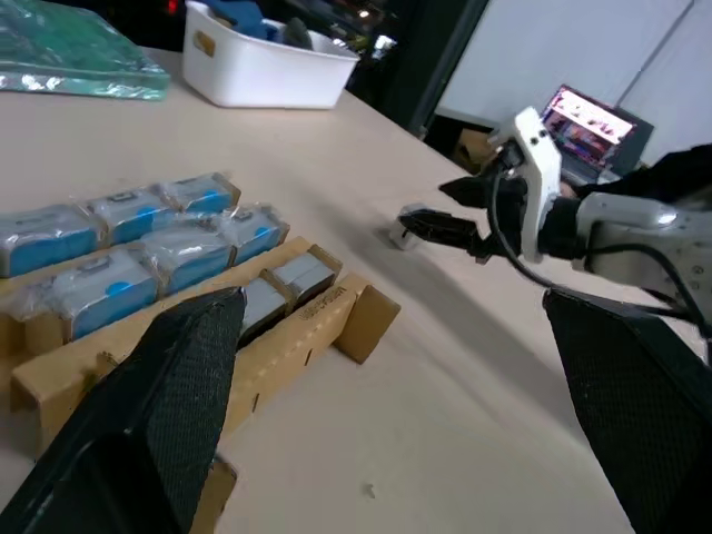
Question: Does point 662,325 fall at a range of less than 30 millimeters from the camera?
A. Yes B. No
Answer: B.

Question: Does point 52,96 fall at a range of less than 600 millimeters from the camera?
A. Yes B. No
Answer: A.

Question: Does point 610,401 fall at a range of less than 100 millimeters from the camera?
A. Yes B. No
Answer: A.

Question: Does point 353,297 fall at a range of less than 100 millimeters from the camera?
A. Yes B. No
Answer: B.

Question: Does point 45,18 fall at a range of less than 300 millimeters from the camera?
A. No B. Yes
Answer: A.

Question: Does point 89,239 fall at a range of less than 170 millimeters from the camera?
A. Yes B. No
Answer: B.

